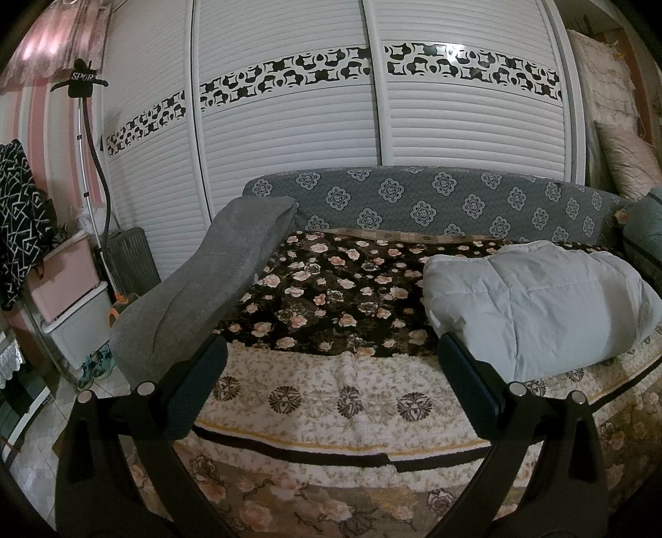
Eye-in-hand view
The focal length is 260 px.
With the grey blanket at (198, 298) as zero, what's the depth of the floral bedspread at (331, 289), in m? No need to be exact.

about 0.09 m

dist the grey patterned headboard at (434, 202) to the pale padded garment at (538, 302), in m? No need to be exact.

about 0.55 m

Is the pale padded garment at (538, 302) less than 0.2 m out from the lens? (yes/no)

no

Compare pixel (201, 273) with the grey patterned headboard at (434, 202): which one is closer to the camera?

pixel (201, 273)

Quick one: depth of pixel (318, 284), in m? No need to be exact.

about 0.61 m

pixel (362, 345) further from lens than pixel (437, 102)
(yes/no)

no

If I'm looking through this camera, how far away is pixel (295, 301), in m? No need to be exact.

about 0.55 m

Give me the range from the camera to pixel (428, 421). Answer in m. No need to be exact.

about 0.28 m

